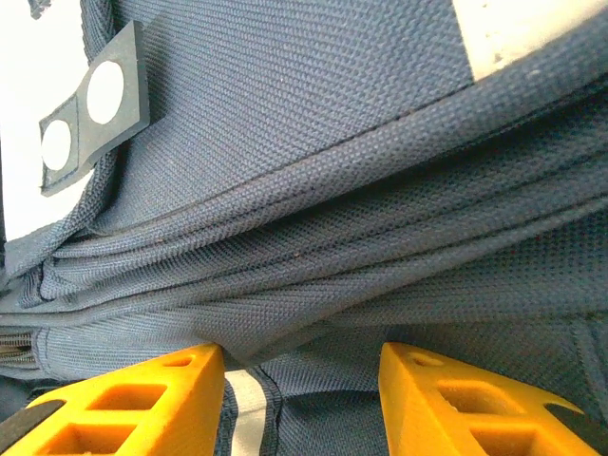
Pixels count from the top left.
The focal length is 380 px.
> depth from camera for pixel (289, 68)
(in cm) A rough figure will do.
The camera is 7 centimetres from pixel (289, 68).
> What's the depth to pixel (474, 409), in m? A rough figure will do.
0.07 metres, roughly.
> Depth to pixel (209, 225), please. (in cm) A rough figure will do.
Approximately 8 centimetres.
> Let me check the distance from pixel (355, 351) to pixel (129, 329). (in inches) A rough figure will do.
approx 3 inches
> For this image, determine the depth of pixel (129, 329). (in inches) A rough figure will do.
It's about 4 inches away.
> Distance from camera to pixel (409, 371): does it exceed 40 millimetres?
yes
